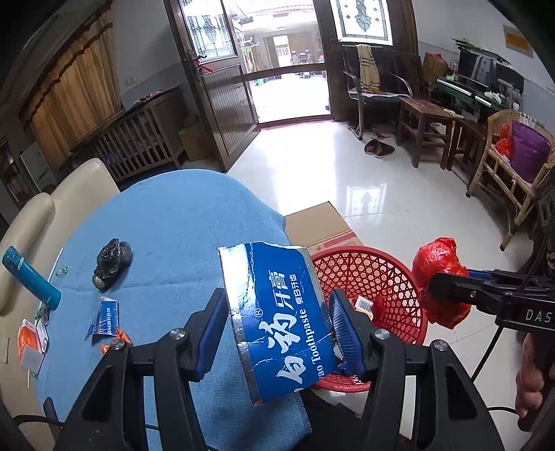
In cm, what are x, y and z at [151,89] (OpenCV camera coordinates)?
(-142.4, -169.7, 165.0)

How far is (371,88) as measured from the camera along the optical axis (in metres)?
1.516

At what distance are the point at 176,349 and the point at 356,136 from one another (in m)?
2.124

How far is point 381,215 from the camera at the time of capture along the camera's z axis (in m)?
1.071

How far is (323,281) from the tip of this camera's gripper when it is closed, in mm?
259

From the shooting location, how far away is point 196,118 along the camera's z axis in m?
1.869

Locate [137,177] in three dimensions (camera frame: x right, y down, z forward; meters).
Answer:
(-1.504, -0.662, 1.866)

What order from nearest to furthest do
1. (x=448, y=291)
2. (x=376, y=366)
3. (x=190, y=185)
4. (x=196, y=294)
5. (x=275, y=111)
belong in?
(x=376, y=366)
(x=448, y=291)
(x=196, y=294)
(x=190, y=185)
(x=275, y=111)

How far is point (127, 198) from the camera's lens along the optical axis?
0.548 meters

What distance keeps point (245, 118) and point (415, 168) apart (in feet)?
5.270

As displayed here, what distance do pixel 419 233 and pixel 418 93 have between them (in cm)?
173.2

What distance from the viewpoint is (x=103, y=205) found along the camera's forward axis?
0.581m

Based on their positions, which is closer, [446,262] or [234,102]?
[446,262]

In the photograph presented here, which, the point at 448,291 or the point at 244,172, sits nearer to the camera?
the point at 448,291

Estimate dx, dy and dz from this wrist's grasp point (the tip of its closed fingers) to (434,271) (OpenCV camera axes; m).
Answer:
(0.131, -0.008, 0.010)

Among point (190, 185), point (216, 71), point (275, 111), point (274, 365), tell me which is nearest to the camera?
point (274, 365)

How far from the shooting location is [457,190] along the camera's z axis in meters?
1.072

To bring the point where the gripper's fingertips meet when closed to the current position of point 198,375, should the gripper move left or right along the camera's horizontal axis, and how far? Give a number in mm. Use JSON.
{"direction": "left", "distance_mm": 29}

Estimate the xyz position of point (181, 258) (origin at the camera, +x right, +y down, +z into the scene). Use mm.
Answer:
(-159, 33, 329)

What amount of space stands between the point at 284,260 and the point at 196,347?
73mm

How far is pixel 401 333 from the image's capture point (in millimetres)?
272

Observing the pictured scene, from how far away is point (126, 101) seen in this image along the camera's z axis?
1.679 meters

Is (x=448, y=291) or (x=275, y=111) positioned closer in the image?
(x=448, y=291)

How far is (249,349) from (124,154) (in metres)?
2.373

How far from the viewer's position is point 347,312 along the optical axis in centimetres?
9.8

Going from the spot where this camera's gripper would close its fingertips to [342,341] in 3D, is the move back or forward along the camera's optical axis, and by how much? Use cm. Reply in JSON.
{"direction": "back", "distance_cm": 3.5}

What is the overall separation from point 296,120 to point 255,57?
0.920 meters
